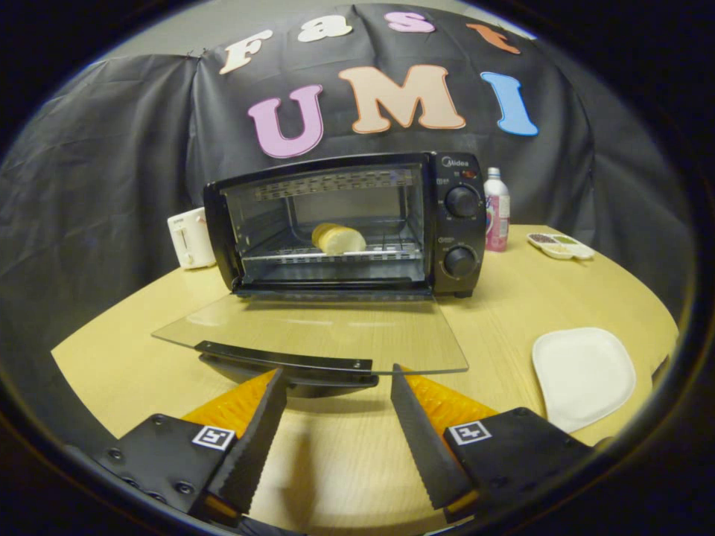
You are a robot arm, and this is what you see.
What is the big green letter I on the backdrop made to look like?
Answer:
The letter I is blue, not green.
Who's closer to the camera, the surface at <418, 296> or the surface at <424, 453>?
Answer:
The surface at <424, 453>
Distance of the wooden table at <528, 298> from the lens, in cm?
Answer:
Around 27.4 centimeters
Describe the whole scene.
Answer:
A black toaster oven sits on a light wooden table with its glass door open and a piece of food on the rack inside. A white dish, a bottle with a pink lower part and a few other small items are around it, and colorful letters hang on a dark cloth behind. Two gripper fingers with black and orange parts reach in from the bottom of the view.
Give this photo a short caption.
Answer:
Robot gripper facing an open toaster oven
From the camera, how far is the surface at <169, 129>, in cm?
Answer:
Around 59.9 centimeters
